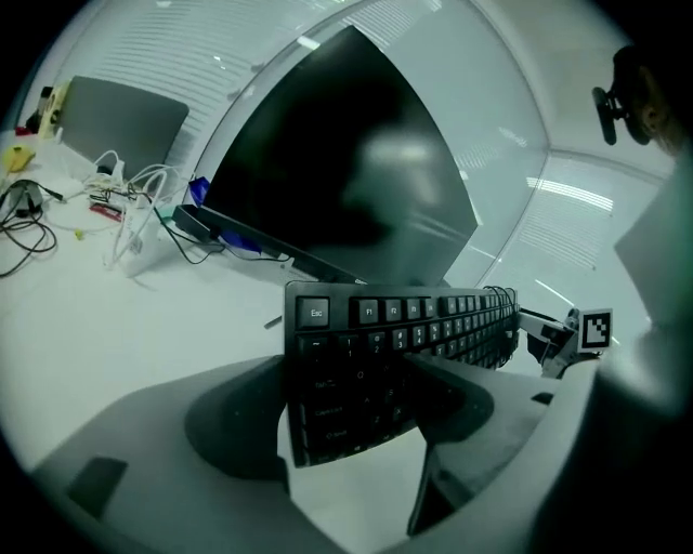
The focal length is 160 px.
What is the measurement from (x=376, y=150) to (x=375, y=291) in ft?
0.754

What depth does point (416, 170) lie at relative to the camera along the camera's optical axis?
255 mm

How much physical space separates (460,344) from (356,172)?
0.820 feet

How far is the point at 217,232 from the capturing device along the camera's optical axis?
251 millimetres

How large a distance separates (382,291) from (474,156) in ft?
2.391

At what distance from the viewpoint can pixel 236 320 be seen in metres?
0.208

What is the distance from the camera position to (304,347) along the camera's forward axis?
84 millimetres

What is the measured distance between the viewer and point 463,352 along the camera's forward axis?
12.0 cm

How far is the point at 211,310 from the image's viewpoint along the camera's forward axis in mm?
192

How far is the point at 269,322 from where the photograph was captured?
0.788 feet

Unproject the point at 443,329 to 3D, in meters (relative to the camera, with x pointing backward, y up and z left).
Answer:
(-0.115, -0.042, -0.077)

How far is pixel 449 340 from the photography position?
0.382ft

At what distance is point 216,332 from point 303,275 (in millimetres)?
284

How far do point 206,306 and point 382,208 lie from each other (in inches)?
12.55

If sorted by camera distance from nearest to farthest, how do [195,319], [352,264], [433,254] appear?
[195,319] < [352,264] < [433,254]

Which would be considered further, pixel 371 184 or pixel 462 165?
pixel 462 165

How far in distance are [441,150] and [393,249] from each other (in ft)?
0.754

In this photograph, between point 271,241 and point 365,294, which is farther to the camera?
point 271,241

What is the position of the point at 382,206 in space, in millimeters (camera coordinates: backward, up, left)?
(-266, 123, -63)

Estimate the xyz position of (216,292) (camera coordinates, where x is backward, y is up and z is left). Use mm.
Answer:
(-219, -25, 206)

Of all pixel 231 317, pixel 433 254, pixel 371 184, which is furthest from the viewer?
pixel 433 254

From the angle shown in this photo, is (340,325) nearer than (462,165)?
Yes

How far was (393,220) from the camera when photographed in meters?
0.291
